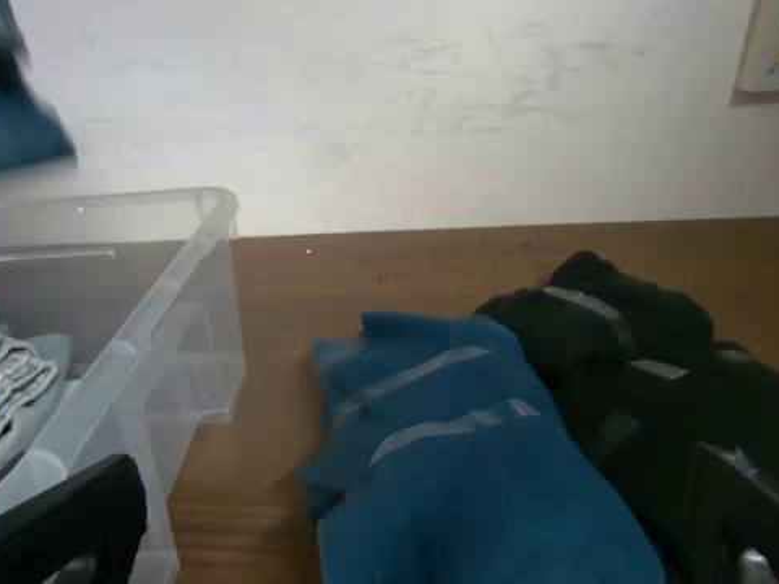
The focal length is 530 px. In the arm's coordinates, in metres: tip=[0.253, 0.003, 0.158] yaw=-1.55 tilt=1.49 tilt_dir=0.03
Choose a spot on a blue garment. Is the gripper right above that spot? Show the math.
Blue garment: at (460, 497)
Going straight down, the gripper lands: below the picture
Error right in the picture ≈ 0.019 m
Error up in the picture ≈ 0.070 m
Picture right, in the arm's axes = (cos(yaw), sin(yaw)) = (cos(-1.55), sin(-1.55)) = (0.021, -1.000)
Picture up, in the arm's axes = (-sin(yaw), cos(yaw)) = (1.000, 0.021)
Move = error right × picture right + error up × picture up = 0.019 × (0.021, -1.000) + 0.070 × (1.000, 0.021) = (0.070, -0.018) m
New position = tip + move = (0.253, 0.003) + (0.070, -0.018) = (0.323, -0.015) m
Distance to move = √(0.070² + (-0.018)²) = 0.072 m
Lined up (within 0.02 m)? 0.072 ≥ 0.02, so no
